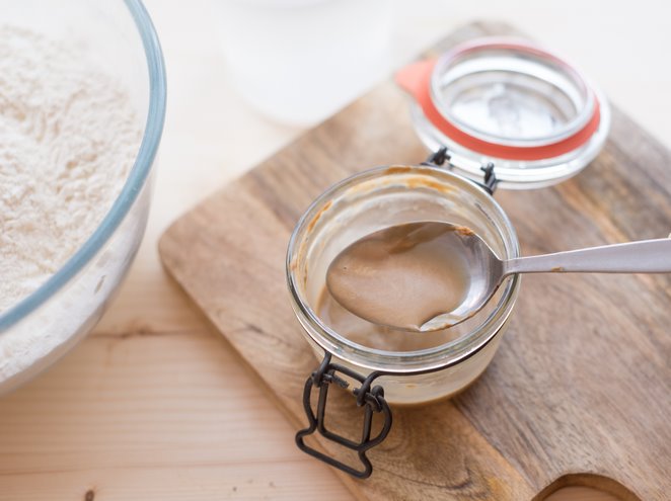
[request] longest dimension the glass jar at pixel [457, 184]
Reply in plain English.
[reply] Around 7.3 in long.
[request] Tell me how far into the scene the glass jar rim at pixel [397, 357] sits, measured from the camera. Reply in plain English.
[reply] I'd estimate 17.1 in.
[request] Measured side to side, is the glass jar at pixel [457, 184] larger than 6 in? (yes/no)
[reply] no
